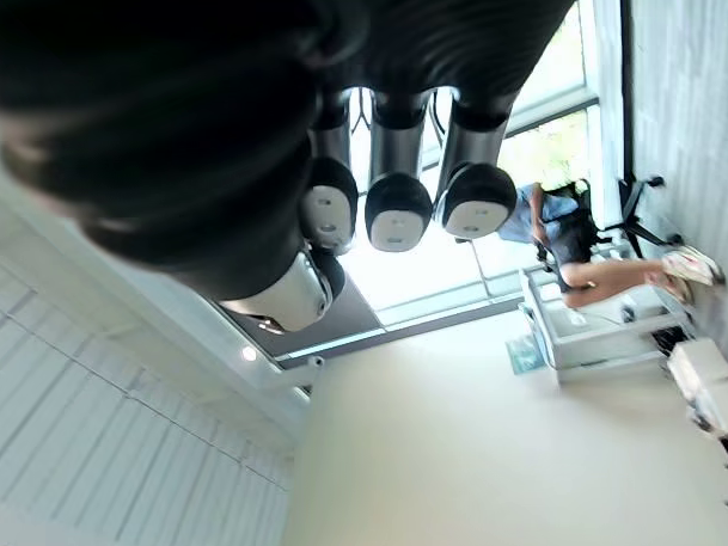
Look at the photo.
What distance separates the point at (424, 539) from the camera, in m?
That's 1.837 m.
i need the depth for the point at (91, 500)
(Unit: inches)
Roughly 67.8 in from the viewpoint.
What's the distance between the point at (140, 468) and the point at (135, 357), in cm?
65.9 cm
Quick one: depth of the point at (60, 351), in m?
Approximately 1.896 m.
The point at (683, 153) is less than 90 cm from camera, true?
no
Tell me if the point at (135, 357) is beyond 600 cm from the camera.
no
